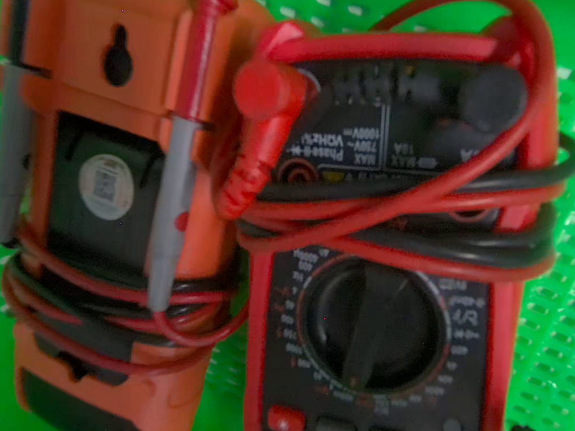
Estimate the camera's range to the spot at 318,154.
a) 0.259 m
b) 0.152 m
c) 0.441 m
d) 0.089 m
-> d) 0.089 m
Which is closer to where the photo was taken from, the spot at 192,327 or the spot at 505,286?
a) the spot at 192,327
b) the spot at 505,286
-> b) the spot at 505,286
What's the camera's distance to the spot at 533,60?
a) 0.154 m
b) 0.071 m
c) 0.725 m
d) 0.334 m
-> b) 0.071 m
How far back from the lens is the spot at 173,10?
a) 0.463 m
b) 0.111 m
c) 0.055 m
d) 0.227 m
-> b) 0.111 m
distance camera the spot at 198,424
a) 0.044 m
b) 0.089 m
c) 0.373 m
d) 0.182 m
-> d) 0.182 m
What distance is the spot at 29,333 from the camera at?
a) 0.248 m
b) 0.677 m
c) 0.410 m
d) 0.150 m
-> d) 0.150 m
